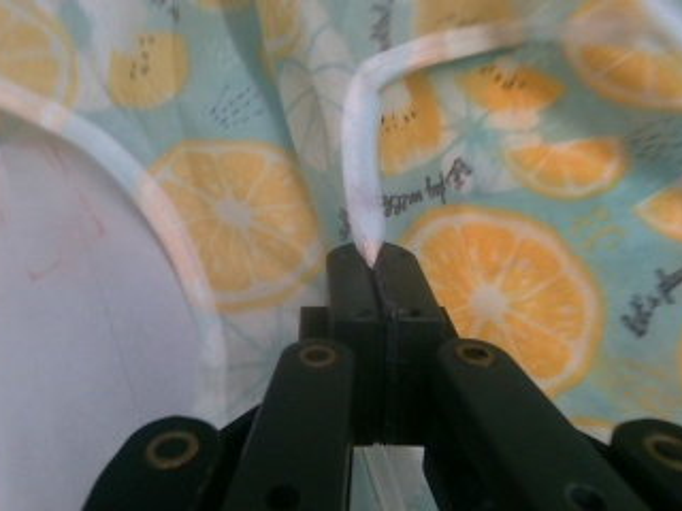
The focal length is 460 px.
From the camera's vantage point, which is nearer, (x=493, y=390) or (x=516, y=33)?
(x=493, y=390)

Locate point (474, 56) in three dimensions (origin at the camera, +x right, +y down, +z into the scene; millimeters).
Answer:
(41, -62, 144)

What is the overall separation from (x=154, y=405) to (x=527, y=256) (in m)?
0.102

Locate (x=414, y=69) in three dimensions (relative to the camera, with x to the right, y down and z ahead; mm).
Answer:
(22, -57, 141)

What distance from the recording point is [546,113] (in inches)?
5.41

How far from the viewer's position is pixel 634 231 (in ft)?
0.405

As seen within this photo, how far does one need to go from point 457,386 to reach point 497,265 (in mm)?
62

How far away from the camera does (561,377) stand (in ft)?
0.365

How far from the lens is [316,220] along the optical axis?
0.405ft

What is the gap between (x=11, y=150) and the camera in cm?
14.0

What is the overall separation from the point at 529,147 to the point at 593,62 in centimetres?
3.8

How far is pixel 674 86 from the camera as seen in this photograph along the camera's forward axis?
0.455 feet

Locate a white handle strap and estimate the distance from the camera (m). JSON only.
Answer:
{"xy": [359, 160], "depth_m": 0.105}

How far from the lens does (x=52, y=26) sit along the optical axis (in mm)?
153

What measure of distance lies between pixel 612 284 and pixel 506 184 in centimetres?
3.7

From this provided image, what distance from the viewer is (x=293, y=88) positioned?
127 millimetres

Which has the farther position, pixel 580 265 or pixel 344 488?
pixel 580 265

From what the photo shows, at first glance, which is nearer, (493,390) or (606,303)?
(493,390)
